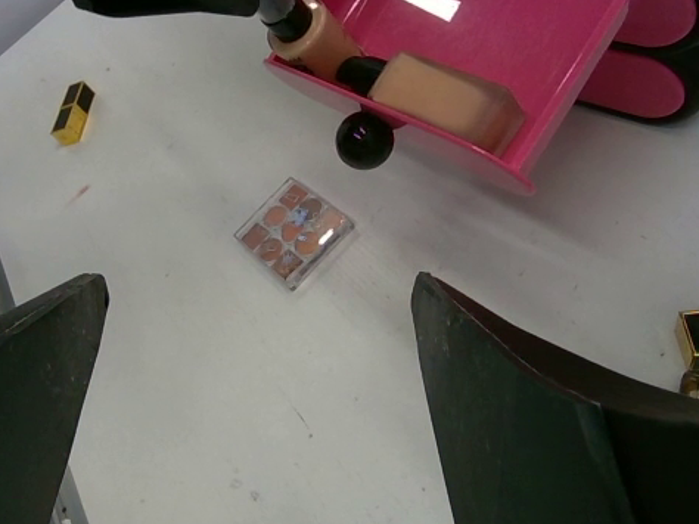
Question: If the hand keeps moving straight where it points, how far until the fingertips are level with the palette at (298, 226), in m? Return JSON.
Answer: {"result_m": 0.189}

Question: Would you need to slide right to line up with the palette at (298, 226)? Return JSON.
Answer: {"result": true}

